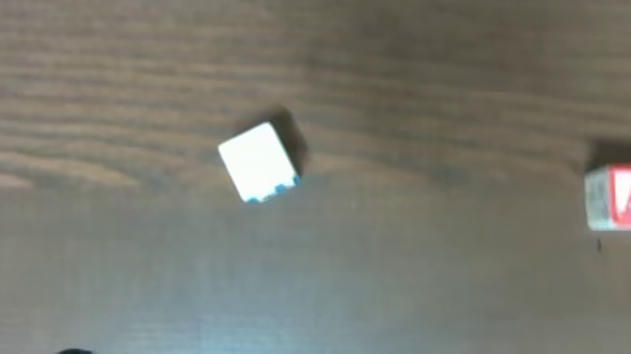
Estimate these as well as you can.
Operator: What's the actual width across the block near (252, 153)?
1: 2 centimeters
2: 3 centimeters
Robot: 2
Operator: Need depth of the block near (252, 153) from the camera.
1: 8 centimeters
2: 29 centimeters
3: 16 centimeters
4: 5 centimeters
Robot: 2
